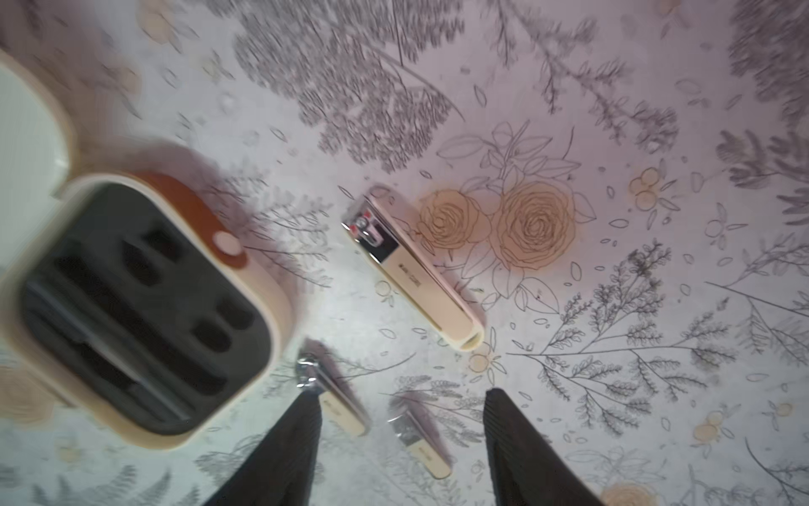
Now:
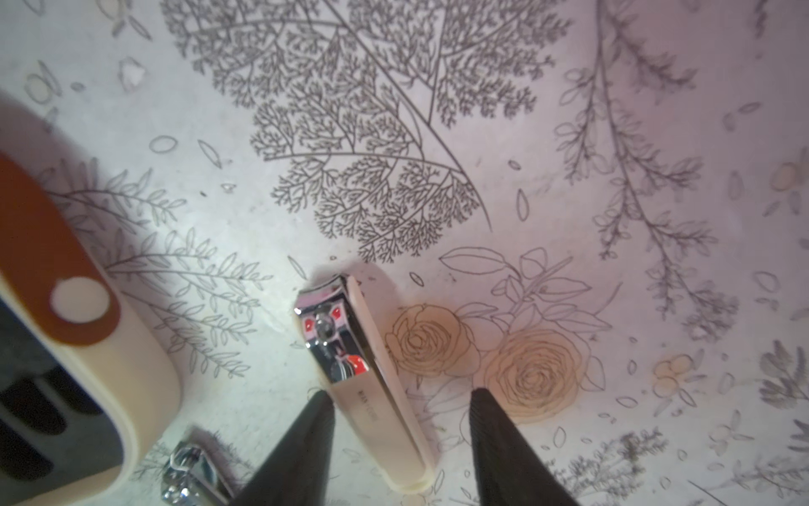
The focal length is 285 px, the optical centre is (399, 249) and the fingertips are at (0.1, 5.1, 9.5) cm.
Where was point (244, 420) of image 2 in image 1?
[338, 323]
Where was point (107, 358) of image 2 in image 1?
[250, 278]
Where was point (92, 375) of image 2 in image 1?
[247, 286]
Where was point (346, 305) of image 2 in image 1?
[371, 204]
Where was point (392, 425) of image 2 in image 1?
[433, 287]
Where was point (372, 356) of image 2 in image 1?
[399, 236]
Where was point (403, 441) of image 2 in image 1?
[447, 300]
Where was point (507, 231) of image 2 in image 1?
[476, 118]
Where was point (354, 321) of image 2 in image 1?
[379, 215]
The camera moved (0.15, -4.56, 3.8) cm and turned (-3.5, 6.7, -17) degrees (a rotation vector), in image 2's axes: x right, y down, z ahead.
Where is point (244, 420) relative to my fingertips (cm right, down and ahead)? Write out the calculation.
In image 1: (338, 323)
Lens distortion: small
Corrected for the turn = (338, 323) rotated by (3.5, -6.7, 17) degrees = (286, 281)
Parallax in y = 281 - 420 = -139 px
Pixels from centre = 281 - 249 = 32 px
Depth = (focal length * move down - pixels from centre * move ahead) / parallax = (285 * (-4.56) - 32 * 3.8) / (-139) = (-1299.6 - 121.6) / (-139) = -1421.2 / (-139) = 10.2 cm
Right of the camera ≈ -5.6 cm
Down from the camera ≈ 5.7 cm
Offset = (right, down, depth) - fingertips = (-5.6, 5.7, 10.2) - (0.1, 5.1, 9.5) = (-5.7, 0.6, 0.7) cm
Between the fingers? no
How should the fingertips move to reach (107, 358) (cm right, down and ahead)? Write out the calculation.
In image 1: (250, 278)
Lens distortion: small
Corrected for the turn = (250, 278) rotated by (3.5, -6.7, 17) degrees = (205, 209)
Parallax in y = 209 - 358 = -149 px
Pixels from centre = 209 - 249 = -40 px
Depth = (focal length * move down - pixels from centre * move ahead) / parallax = (285 * (-4.56) - (-40) * 3.8) / (-149) = (-1299.6 - (-152)) / (-149) = -1147.6 / (-149) = 7.7 cm
Right of the camera ≈ -8.0 cm
Down from the camera ≈ 2.8 cm
Offset = (right, down, depth) - fingertips = (-8.0, 2.8, 7.7) - (0.1, 5.1, 9.5) = (-8.1, -2.3, -1.8) cm
Between the fingers? no
